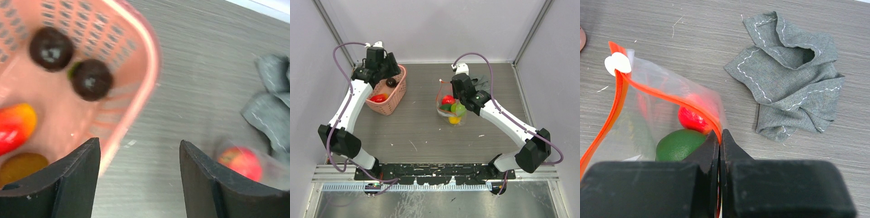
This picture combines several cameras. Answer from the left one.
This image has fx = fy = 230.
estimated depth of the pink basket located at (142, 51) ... 0.265 metres.
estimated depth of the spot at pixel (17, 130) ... 0.307 metres.
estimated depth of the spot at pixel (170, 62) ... 0.459 metres.
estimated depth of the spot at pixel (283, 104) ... 0.524 metres.
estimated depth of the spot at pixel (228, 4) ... 0.514 metres.
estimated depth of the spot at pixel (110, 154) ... 0.246 metres.
